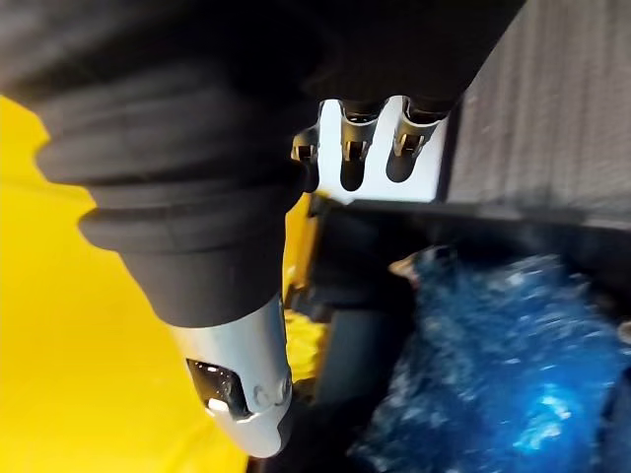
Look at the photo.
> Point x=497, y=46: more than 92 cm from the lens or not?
no
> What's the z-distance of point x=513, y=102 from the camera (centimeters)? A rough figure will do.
roughly 55 cm
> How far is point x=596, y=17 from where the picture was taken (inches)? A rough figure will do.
roughly 19 in
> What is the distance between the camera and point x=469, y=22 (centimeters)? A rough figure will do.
roughly 6 cm
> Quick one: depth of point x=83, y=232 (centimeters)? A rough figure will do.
roughly 6 cm
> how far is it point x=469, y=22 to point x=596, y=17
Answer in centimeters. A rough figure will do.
roughly 70 cm
